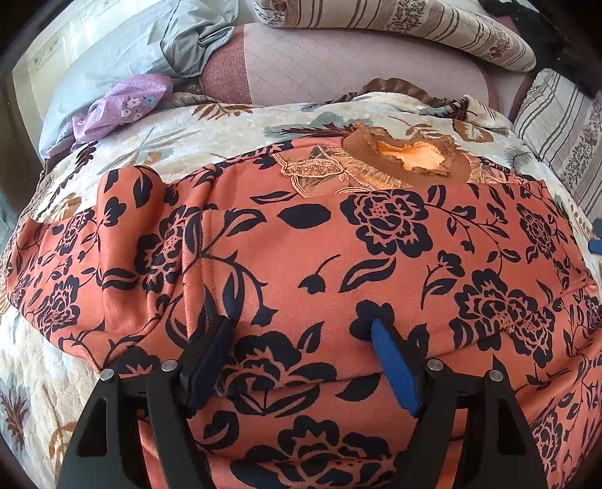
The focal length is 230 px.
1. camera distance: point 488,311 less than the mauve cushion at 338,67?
yes
